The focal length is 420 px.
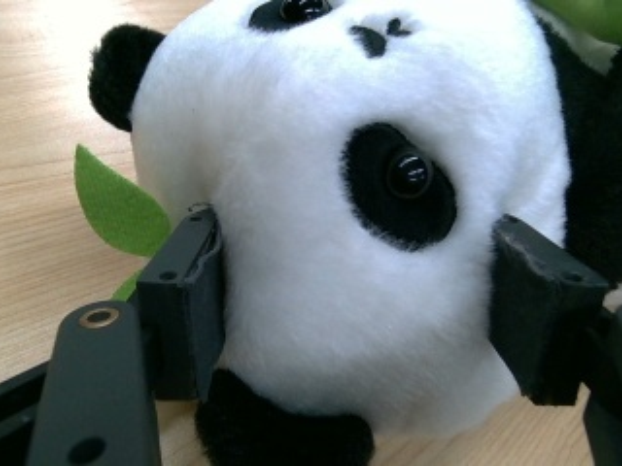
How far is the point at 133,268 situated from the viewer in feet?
0.49

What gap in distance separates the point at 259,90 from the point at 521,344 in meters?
0.06

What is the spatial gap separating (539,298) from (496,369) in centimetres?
2.8

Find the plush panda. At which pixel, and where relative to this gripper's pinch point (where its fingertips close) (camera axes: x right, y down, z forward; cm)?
(350, 204), offset (-0.1, -0.7, -3.8)

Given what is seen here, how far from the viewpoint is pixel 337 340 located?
0.251 ft

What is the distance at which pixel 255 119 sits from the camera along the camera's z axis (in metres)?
0.07

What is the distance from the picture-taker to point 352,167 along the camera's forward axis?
0.239 feet

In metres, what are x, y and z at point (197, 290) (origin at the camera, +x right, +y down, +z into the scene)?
(-0.019, 0.009, 0.069)

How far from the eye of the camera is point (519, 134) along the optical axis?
0.08 metres

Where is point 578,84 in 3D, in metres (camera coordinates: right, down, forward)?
(0.053, -0.029, 0.083)

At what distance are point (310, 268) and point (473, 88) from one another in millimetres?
43

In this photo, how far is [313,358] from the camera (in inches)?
3.06

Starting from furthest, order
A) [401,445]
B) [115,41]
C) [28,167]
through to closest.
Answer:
[28,167] > [401,445] > [115,41]

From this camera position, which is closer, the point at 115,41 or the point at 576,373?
the point at 576,373

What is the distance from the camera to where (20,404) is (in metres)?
0.06

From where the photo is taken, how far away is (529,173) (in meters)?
0.08

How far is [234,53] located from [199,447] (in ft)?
0.35

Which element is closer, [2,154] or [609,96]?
[609,96]
